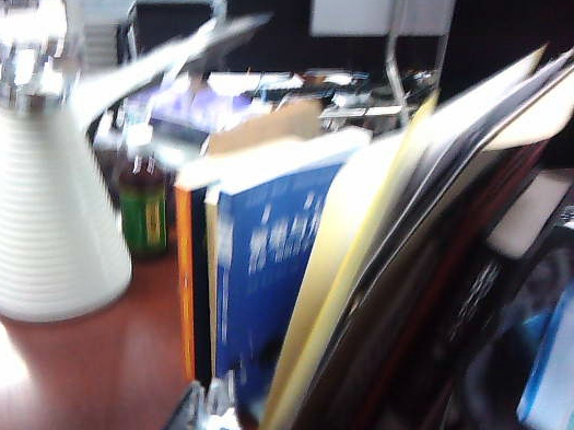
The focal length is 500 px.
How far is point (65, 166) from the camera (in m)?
0.524
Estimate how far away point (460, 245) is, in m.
0.292
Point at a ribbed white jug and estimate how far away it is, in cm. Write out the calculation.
Position in the image: (58, 257)
Edge pixels: (55, 320), (67, 101)
Size in the image = √((67 − 55)² + (320 − 101)²) = 219 px
Actual size ≈ 24.0 cm
Depth = focal length × actual size / size in the image = 500 × 24.0 / 219 = 54.8 cm
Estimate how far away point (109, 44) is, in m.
3.942
